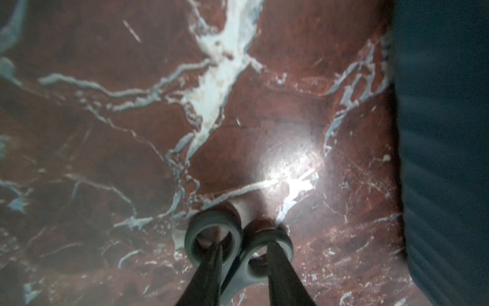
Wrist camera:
I'd like the distance from the camera to the scissors located at (243, 269). A rough figure will do.
Answer:
102 mm
Tell me whether the hand should shift up or down, as the wrist camera sees it, to point at the scissors located at (243, 269).
Answer:
Down
